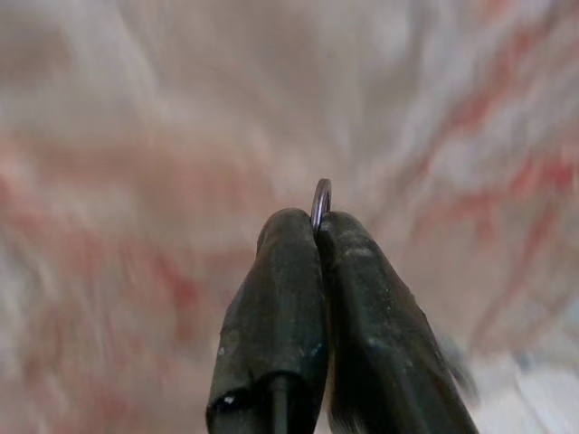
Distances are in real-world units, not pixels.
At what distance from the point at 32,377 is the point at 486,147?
406 millimetres

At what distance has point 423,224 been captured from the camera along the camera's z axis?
0.315 metres

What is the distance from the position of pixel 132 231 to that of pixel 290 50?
0.478ft

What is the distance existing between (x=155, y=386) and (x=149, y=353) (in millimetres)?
63

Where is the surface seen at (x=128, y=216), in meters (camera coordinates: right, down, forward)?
(-0.097, 0.002, 0.223)

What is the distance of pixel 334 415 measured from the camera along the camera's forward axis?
62 mm

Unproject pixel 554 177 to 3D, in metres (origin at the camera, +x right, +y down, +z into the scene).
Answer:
(0.247, -0.033, 0.327)

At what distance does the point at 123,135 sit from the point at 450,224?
0.275 m

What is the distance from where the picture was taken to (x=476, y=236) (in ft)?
1.157

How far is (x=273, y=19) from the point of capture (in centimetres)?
17.3

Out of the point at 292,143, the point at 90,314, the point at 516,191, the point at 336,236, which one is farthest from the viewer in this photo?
the point at 516,191

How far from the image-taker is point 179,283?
0.273 m

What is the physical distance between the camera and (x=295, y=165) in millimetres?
234

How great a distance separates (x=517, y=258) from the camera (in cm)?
40.8

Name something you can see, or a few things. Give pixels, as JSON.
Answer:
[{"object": "thin metal key ring", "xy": [320, 194]}]

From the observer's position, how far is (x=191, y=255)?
0.847 ft

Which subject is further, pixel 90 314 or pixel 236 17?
pixel 90 314

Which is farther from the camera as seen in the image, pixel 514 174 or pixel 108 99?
pixel 514 174
